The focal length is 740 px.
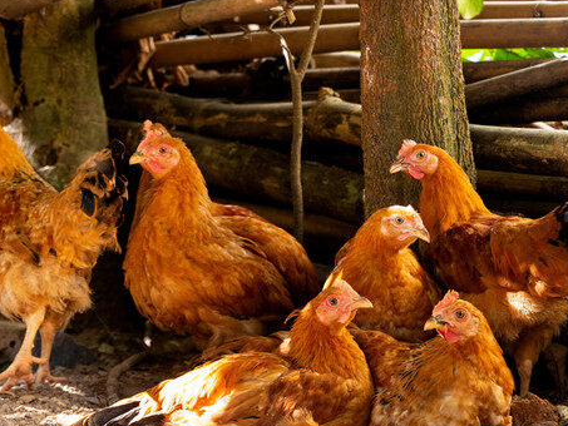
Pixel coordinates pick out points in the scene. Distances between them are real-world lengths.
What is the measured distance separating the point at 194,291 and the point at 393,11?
1914 millimetres

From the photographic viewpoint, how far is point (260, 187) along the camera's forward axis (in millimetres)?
5523

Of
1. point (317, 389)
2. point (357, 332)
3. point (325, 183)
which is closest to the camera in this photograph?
point (317, 389)

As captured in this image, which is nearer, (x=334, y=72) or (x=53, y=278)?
(x=53, y=278)

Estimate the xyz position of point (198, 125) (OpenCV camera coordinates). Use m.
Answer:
(-0.69, -0.70, 6.03)

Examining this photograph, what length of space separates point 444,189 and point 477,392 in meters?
1.26

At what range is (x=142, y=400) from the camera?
3594 millimetres

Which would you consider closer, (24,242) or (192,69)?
(24,242)

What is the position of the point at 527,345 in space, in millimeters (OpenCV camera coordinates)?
(1361, 740, 4136)

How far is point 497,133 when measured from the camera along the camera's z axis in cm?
475

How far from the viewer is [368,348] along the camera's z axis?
3.98 m

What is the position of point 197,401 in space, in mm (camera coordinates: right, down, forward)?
(-408, 891, 3508)

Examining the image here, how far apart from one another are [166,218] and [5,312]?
1256 millimetres

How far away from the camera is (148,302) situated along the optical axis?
14.2ft

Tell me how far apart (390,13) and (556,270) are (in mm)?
1646

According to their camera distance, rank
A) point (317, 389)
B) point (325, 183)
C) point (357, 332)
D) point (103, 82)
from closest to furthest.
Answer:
point (317, 389)
point (357, 332)
point (325, 183)
point (103, 82)

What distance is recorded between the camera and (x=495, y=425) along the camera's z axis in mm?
3352

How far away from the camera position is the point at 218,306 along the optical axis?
14.1 ft

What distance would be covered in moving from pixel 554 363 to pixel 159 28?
363cm

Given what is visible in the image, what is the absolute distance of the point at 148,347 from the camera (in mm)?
5178

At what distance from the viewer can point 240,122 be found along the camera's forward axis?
580 centimetres

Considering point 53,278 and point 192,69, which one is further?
point 192,69

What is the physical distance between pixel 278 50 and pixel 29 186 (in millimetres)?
2329
